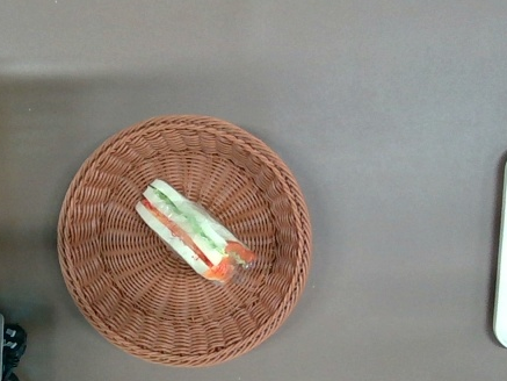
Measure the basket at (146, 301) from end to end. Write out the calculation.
True span ~ 28.9 cm
Edge pixels: (58, 241), (310, 241)
Span in pixels = 310 - 58 = 252 px
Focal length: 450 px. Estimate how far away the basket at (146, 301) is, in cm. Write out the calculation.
Depth = focal length * true span / span in pixels = 450 * 28.9 / 252 = 51.6 cm
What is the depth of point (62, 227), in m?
0.514
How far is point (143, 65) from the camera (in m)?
0.539
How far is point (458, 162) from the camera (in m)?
0.550
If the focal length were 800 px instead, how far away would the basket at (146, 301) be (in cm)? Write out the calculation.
Depth = focal length * true span / span in pixels = 800 * 28.9 / 252 = 91.7 cm
